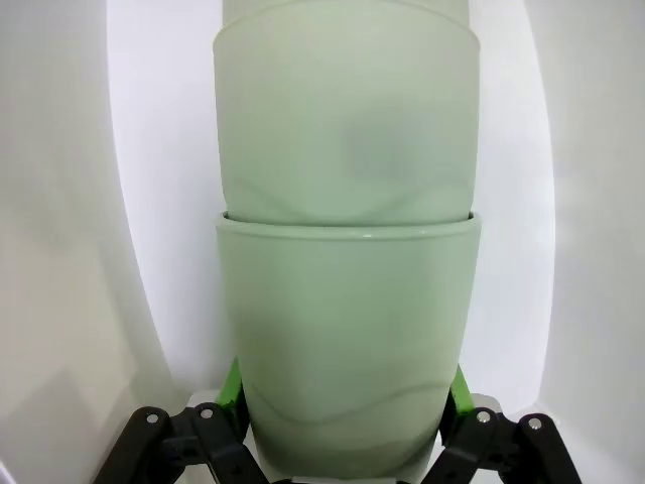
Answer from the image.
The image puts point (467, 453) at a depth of 8.1 cm.
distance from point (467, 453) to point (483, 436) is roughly 0.9 cm
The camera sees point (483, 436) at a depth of 8.6 cm.
